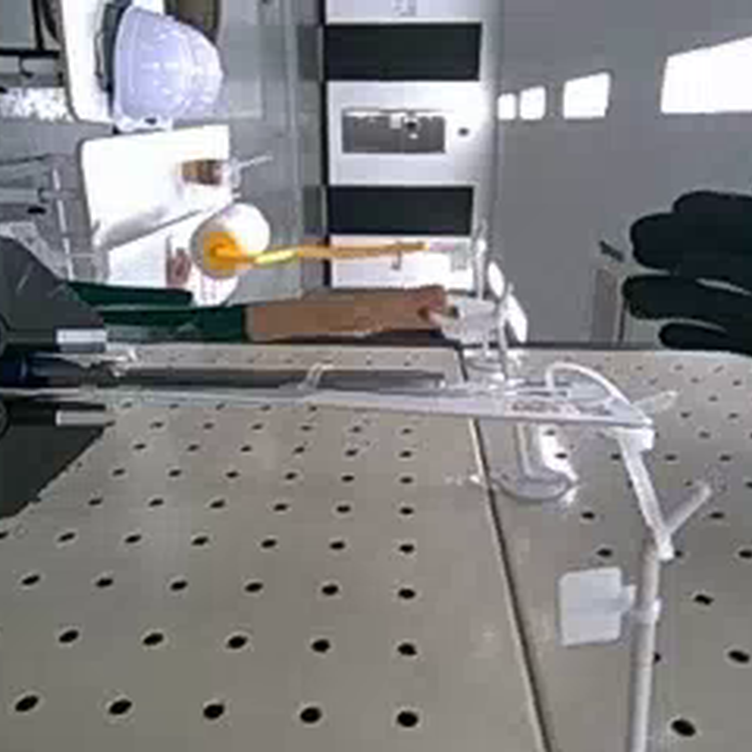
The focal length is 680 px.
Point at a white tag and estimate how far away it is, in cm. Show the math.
Position in the image: (593, 593)
Endpoints: (562, 608), (631, 603)
Size in pixels = √((631 − 562)² + (608 − 603)²) = 69 px
True size ≈ 1.5 cm
Depth = focal length × true size / size in pixels = 680 × 1.5 / 69 = 14.8 cm
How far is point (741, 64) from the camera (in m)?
2.45
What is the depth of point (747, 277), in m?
0.28
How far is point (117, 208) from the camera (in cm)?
157.0
